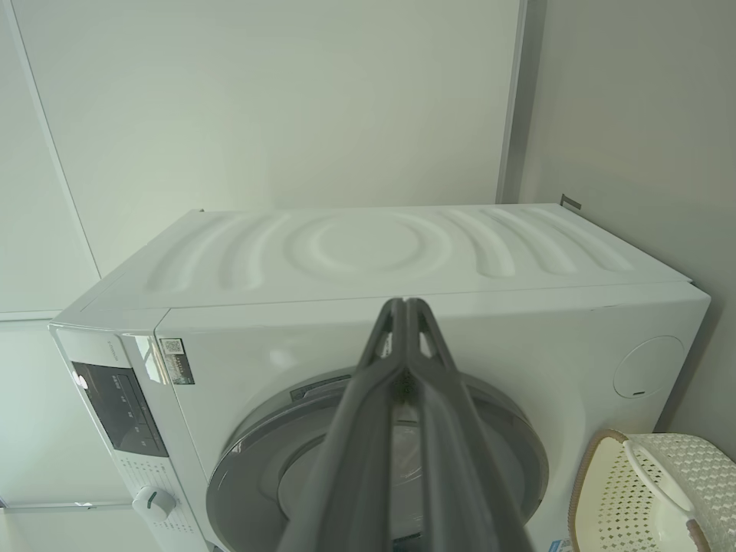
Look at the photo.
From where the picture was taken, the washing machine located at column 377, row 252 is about 24.1 inches away.
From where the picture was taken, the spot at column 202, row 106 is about 35.7 inches away.
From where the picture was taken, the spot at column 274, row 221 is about 29.6 inches away.
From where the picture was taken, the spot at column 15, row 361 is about 41.3 inches away.
